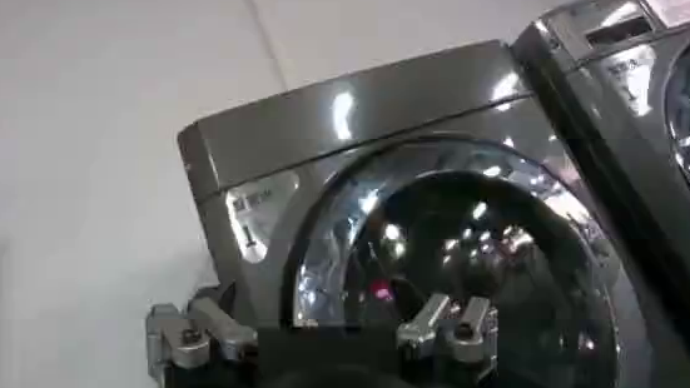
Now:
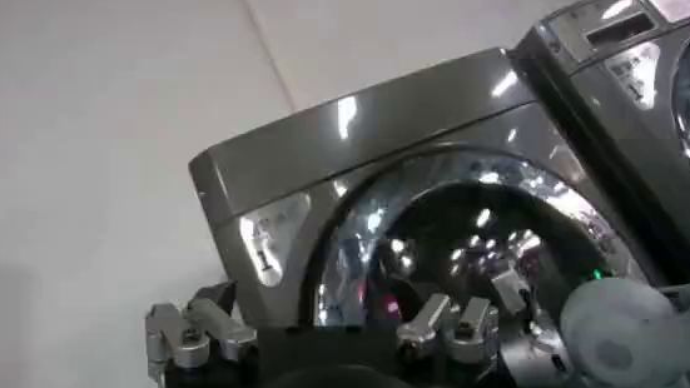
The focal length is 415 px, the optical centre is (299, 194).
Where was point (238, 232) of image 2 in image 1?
[224, 206]
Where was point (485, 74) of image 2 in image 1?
[483, 66]
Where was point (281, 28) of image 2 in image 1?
[280, 14]
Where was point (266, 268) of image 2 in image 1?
[250, 244]
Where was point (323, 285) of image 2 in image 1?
[305, 265]
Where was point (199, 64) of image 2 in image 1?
[195, 45]
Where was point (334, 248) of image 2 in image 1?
[320, 229]
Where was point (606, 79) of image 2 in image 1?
[601, 79]
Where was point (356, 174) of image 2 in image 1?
[346, 156]
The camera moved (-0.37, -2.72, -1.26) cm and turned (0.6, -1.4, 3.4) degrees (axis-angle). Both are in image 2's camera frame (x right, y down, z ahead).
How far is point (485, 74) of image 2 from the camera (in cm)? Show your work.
Match in image 1: (483, 66)
Lens distortion: small
Corrected for the turn = (483, 66) rotated by (-0.6, 1.4, -3.4) degrees = (487, 58)
Disparity in y = 58 − 74 = -16 px
Pixels from centre = 58 − 194 = -136 px
Depth = (focal length × move down − pixels from centre × move ahead) ÷ disparity = (415 × (-2.72) − (-136) × (-1.26)) ÷ (-16) = (-1128.8 − 171.36) ÷ (-16) = -1300.16 ÷ (-16) = 81.3 cm
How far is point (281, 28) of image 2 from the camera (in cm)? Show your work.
Match in image 1: (280, 14)
Lens distortion: small
Corrected for the turn = (280, 14) rotated by (-0.6, 1.4, -3.4) degrees = (280, 20)
Disparity in y = 20 − 28 = -8 px, too small to triangulate
Depth by eye ≈ 185.1 cm
